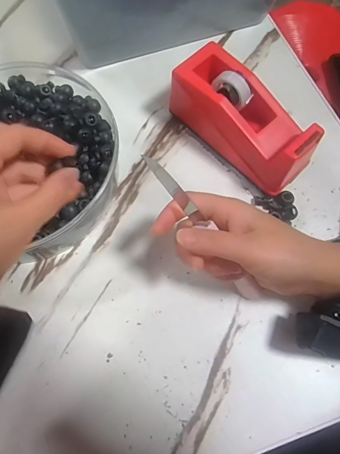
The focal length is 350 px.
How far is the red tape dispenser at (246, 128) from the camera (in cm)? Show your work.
Edge pixels: (176, 67), (303, 170)
Physical span ≈ 16.4 cm
Apparent span = sqrt((303 - 176)^2 + (170 - 67)^2) = 164 px
Distance = focal length * physical span / apparent span = 350 * 16.4 / 164 = 35.0 cm
